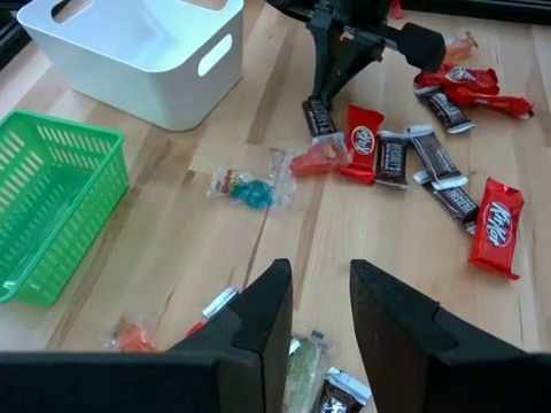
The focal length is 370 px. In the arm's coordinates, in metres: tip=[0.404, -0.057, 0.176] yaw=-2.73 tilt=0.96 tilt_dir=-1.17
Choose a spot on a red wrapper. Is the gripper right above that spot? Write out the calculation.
Red wrapper: pixel (503, 202)
Spot straight below the gripper: (298, 386)
Gap right in the image ≈ 0.176 m
Gap up in the image ≈ 0.140 m
Image right, in the arm's axes = (cos(yaw), sin(yaw)) = (cos(-2.73), sin(-2.73)) = (-0.916, -0.400)
Image up, in the arm's axes = (-sin(yaw), cos(yaw)) = (0.400, -0.916)
Move = gap right × image right + gap up × image up = 0.176 × (-0.916, -0.400) + 0.140 × (0.400, -0.916) = (-0.105, -0.199) m
Target = tip + move = (0.404, -0.057) + (-0.105, -0.199) = (0.299, -0.256) m
Length of the move = √((-0.105)² + (-0.199)²) = 0.225 m
Lined up (within 0.02 m)? 0.225 ≥ 0.02, so no
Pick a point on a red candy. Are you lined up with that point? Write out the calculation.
Red candy: pixel (454, 76)
Spot straight below the gripper: (298, 386)
Gap right in the image ≈ 0.172 m
Gap up in the image ≈ 0.305 m
Image right, in the arm's axes = (cos(yaw), sin(yaw)) = (cos(-2.73), sin(-2.73)) = (-0.916, -0.400)
Image up, in the arm's axes = (-sin(yaw), cos(yaw)) = (0.400, -0.916)
Move = gap right × image right + gap up × image up = 0.172 × (-0.916, -0.400) + 0.305 × (0.400, -0.916) = (-0.036, -0.348) m
Target = tip + move = (0.404, -0.057) + (-0.036, -0.348) = (0.368, -0.405) m
Length of the move = √((-0.036)² + (-0.348)²) = 0.350 m
Lined up (within 0.02 m)? 0.350 ≥ 0.02, so no
